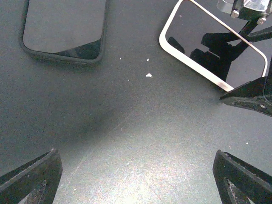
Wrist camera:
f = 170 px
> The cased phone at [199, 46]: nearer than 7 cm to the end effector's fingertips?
No
